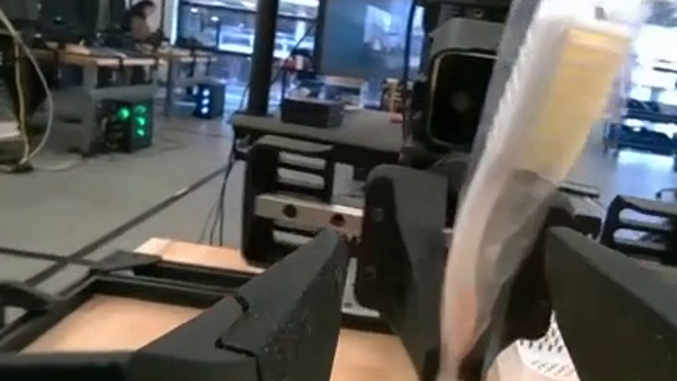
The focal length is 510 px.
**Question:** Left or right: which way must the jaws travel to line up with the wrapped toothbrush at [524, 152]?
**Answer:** Right

